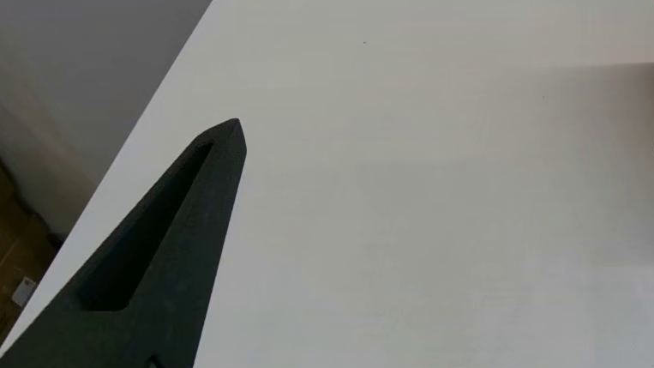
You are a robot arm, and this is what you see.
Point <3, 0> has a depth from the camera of 861 millimeters.
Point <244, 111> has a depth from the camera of 464 millimeters.
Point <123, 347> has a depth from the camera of 72 millimeters.
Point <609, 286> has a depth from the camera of 301 millimeters.
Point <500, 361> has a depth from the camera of 283 millimeters.
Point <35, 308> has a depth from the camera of 348 millimeters.
